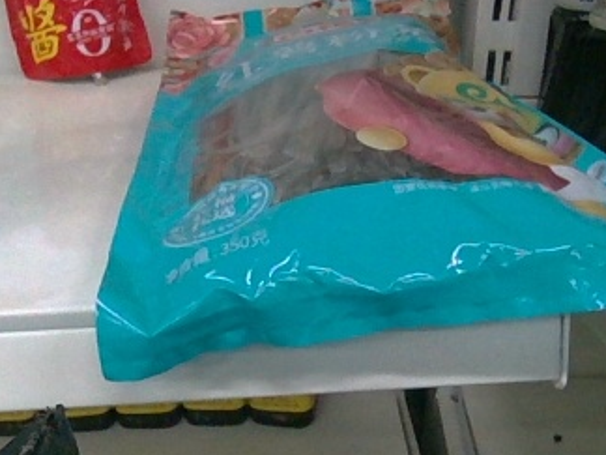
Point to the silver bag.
I don't see any silver bag in this image.
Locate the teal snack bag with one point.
(388, 182)
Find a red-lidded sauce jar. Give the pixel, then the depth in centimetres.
I can't tell, because I don't see any red-lidded sauce jar.
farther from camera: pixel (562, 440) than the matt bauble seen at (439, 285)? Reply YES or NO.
The camera can't see the matt bauble from here.
